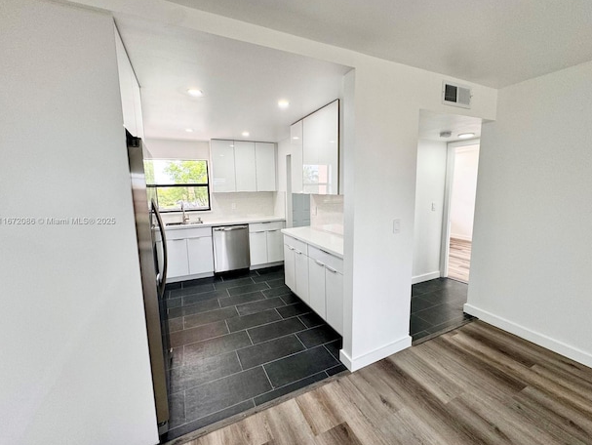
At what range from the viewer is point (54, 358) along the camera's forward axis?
3.98 feet

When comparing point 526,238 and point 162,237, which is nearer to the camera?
point 162,237

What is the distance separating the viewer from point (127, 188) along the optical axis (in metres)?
1.29

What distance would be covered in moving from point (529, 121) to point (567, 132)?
31 centimetres

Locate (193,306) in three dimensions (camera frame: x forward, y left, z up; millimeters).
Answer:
(3227, 1327, -1102)

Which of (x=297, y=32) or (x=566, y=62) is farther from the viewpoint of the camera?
(x=566, y=62)

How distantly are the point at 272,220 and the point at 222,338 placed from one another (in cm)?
237

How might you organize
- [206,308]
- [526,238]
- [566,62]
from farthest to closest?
[206,308] > [526,238] > [566,62]

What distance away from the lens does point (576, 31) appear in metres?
1.49

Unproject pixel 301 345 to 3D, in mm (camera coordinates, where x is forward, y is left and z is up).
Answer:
(2384, -61, -1203)

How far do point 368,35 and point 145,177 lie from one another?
163 cm

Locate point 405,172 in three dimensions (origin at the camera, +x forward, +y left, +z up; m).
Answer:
(2.07, -0.94, 0.43)

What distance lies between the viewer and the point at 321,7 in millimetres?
1290

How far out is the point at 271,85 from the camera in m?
2.06

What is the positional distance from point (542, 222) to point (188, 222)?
468cm

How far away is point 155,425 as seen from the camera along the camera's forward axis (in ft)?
4.80

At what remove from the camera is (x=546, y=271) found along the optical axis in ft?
7.31

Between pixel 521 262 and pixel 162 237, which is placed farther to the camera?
pixel 521 262

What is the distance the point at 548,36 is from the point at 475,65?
1.48ft

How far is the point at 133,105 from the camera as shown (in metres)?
1.72

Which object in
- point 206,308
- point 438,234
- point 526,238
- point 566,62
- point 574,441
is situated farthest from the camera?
point 438,234

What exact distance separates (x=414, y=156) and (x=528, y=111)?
4.17 feet

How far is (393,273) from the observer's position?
216 cm
